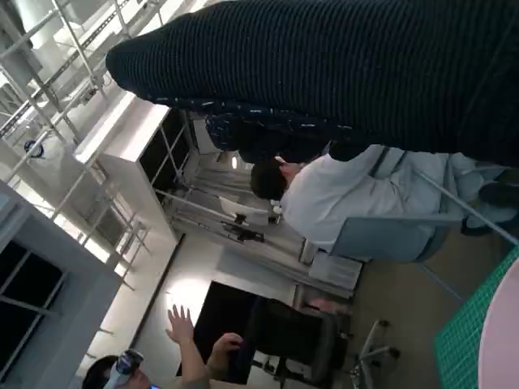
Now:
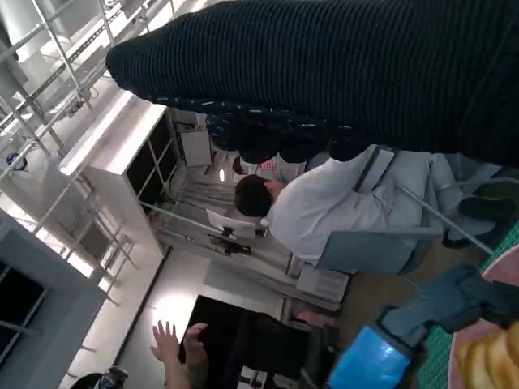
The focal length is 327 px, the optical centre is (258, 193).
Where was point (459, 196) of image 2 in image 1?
[479, 182]
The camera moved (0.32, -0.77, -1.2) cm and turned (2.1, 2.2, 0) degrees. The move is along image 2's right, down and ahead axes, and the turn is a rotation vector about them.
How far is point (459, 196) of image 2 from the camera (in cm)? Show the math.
Match in image 1: (479, 182)
Lens distortion: small
Without the rotation = (479, 182) rotated by (-2.1, -2.2, 0) degrees = (461, 194)
Parallax in x = 461 - 459 = 2 px, too small to triangulate
Depth by eye ≈ 122.5 cm
